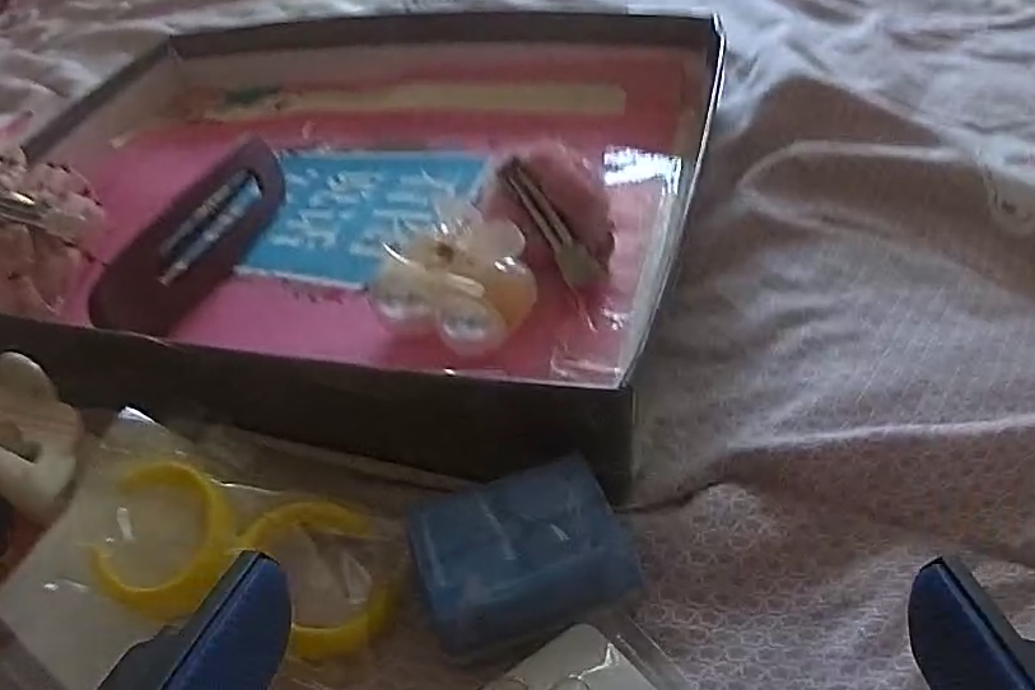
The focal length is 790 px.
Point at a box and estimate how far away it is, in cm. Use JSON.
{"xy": [284, 359], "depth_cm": 16.9}
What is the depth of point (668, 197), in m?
0.275
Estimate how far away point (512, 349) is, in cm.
22.0
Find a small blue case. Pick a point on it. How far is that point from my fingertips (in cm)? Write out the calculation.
Where the fingertips would meet: pixel (603, 564), depth: about 12.9 cm
Small blue case: pixel (525, 555), depth: about 14.9 cm
Forward = object depth - fingertip depth = 14.9 - 12.9 = 2.0 cm
Right of the fingertips: about -1.5 cm
Down from the fingertips: about 0.4 cm
Distance = sqrt(forward^2 + right^2 + down^2) = sqrt(2.0^2 + (-1.5)^2 + 0.4^2) = 2.5 cm
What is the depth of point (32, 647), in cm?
14.1
